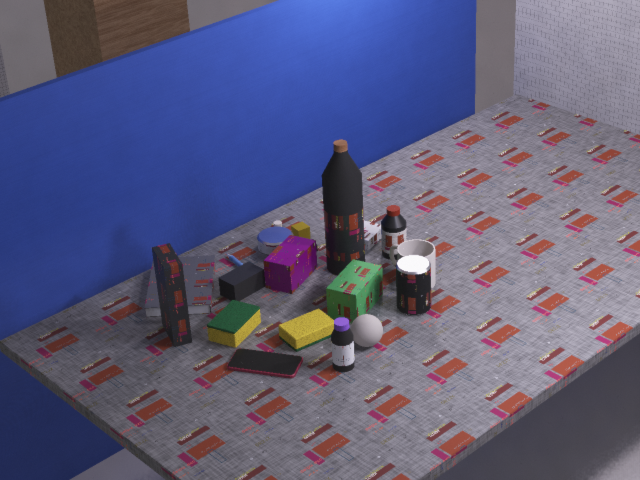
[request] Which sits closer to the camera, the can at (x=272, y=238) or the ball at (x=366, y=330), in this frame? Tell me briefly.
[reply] I'd say the ball.
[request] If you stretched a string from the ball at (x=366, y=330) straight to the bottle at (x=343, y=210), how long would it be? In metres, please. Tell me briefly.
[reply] ~0.32 metres
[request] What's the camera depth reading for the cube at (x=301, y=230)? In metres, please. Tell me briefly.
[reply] The depth is 2.88 metres.
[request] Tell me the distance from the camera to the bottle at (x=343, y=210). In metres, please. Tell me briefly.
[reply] Depth: 2.67 metres.
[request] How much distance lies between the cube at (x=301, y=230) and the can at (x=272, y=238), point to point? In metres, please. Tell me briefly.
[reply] I'd say 0.08 metres.
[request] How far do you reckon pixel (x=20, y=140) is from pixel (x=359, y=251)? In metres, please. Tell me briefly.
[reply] Looks like 0.78 metres.
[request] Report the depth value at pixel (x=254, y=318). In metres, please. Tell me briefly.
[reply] 2.58 metres.
